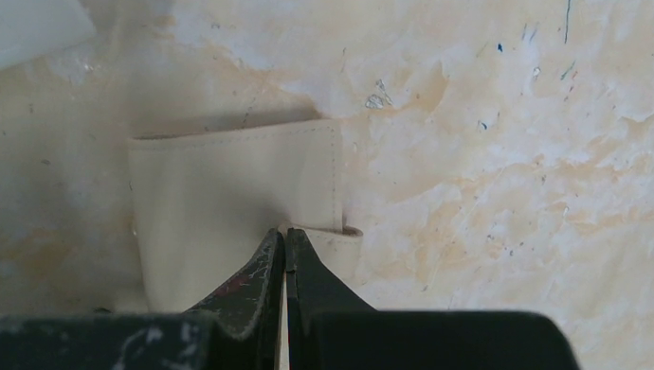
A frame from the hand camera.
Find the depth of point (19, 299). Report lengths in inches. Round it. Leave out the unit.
5
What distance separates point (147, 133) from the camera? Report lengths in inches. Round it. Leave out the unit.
5
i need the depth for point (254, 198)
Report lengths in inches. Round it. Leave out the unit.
6
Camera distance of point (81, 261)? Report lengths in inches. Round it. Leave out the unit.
6
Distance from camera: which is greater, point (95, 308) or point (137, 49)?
point (95, 308)
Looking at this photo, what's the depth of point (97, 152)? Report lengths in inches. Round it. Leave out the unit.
5
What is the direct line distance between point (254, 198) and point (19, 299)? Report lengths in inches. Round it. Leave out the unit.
4
